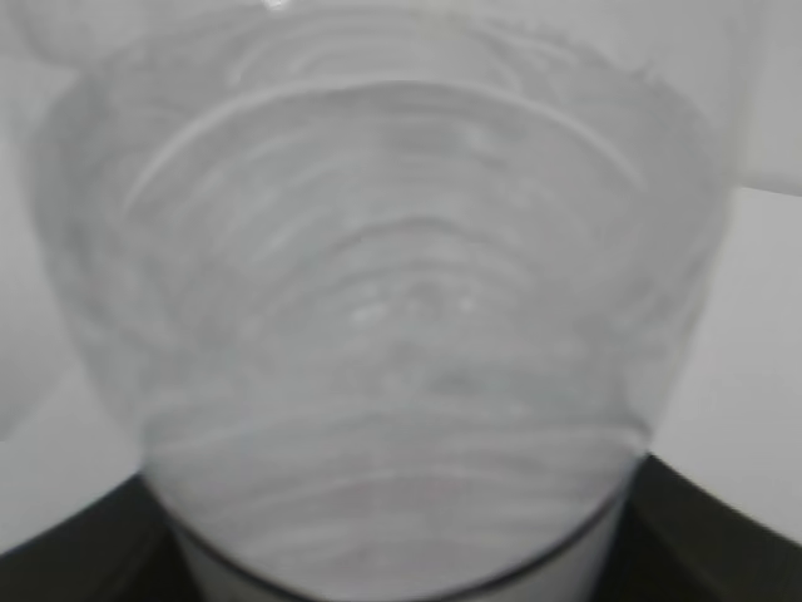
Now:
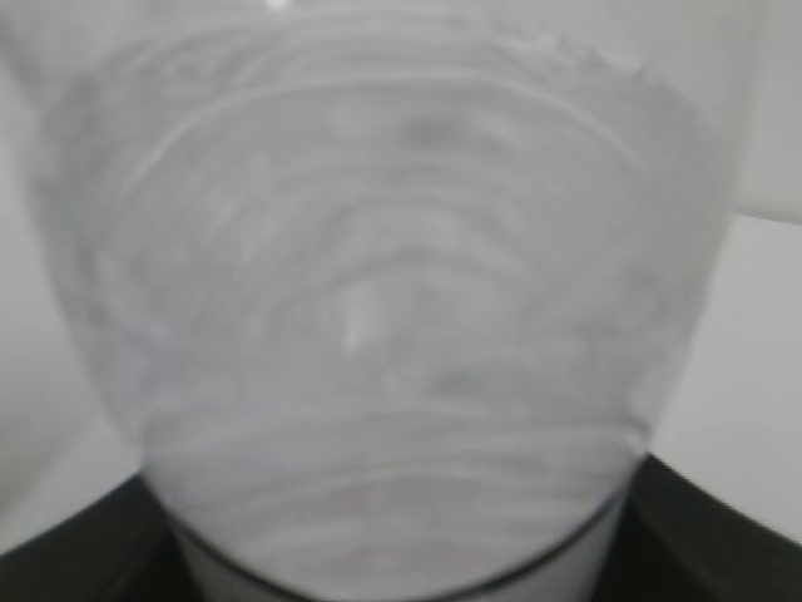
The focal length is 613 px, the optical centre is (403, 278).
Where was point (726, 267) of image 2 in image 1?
[765, 250]
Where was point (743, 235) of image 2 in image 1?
[783, 212]
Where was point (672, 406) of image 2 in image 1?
[711, 418]
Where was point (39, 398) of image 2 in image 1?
out of view
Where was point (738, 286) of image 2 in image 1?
[780, 272]
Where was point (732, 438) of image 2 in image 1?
[782, 456]
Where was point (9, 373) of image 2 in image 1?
out of view
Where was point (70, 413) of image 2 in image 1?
[5, 430]
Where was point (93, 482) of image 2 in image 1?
[26, 517]
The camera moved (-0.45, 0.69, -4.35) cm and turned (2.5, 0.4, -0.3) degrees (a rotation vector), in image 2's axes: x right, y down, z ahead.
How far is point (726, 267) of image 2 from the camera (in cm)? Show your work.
Match in image 1: (765, 250)
Lens distortion: small
With the camera's turn undone = (765, 250) rotated by (-2.5, -0.4, 0.3) degrees = (759, 279)
Disparity in x = 759 - 726 = 33 px
Pixels from centre = 759 - 403 = 356 px
Depth = (focal length * move right - pixels from centre * move ahead) / disparity = (613 * (-0.45) - 356 * (-4.35)) / 33 = (-275.85 - (-1548.6)) / 33 = 1272.75 / 33 = 38.6 cm
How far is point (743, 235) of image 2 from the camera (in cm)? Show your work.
Match in image 1: (783, 212)
Lens distortion: small
With the camera's turn undone = (783, 212) rotated by (-2.5, -0.4, 0.3) degrees = (776, 241)
Disparity in x = 776 - 743 = 33 px
Pixels from centre = 776 - 403 = 373 px
Depth = (focal length * move right - pixels from centre * move ahead) / disparity = (613 * (-0.45) - 373 * (-4.35)) / 33 = (-275.85 - (-1622.55)) / 33 = 1346.7 / 33 = 40.8 cm
